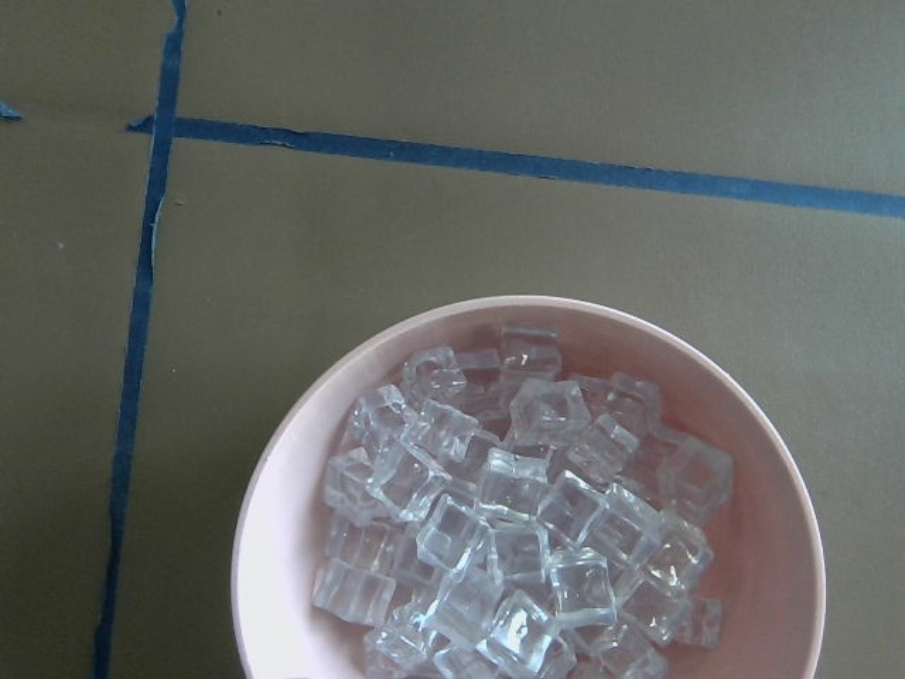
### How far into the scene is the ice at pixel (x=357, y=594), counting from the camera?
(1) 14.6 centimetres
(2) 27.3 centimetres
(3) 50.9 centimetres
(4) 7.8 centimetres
2

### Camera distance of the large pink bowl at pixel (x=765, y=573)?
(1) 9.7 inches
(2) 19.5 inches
1

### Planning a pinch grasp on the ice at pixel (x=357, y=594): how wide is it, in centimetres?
2.0 centimetres

